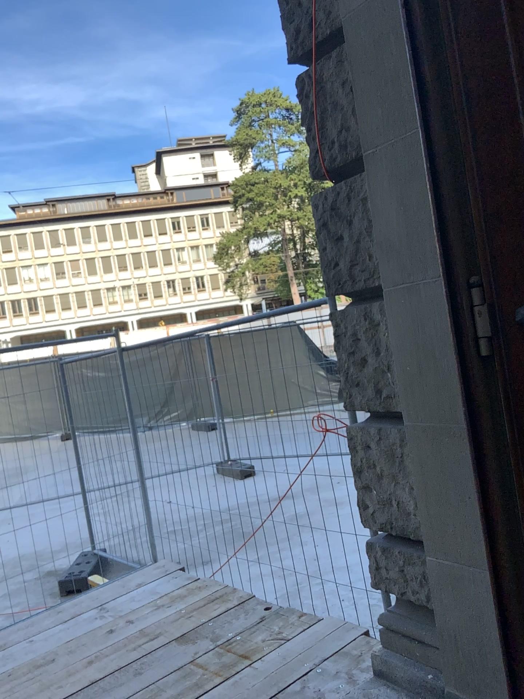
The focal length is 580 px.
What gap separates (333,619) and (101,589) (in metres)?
1.65

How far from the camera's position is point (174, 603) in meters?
3.59

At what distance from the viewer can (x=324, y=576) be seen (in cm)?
435

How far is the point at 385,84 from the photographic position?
6.71 feet

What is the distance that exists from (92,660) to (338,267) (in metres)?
2.40

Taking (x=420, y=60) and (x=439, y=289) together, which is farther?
(x=439, y=289)

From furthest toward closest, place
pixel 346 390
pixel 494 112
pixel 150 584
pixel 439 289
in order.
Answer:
1. pixel 150 584
2. pixel 346 390
3. pixel 439 289
4. pixel 494 112

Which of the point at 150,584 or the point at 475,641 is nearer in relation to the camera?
the point at 475,641

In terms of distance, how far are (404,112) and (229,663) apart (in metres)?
2.55

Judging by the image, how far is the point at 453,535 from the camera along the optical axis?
6.65ft

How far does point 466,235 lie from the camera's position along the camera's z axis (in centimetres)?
169

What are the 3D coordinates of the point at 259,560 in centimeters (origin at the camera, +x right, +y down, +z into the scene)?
(-1, 183, 491)

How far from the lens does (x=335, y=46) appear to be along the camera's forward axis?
88.5 inches

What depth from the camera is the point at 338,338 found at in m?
2.55

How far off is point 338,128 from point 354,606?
301 cm

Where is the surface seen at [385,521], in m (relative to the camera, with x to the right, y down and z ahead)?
(0.51, 0.74, 2.41)

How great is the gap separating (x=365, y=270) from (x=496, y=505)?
3.42ft

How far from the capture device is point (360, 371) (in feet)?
8.07

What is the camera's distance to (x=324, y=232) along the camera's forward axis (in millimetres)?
2539

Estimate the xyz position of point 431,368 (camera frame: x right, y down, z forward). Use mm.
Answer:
(602, 94, 2062)

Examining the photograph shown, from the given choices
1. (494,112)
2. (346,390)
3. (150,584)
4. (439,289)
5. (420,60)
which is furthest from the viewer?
(150,584)

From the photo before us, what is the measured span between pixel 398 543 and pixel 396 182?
1.43 meters
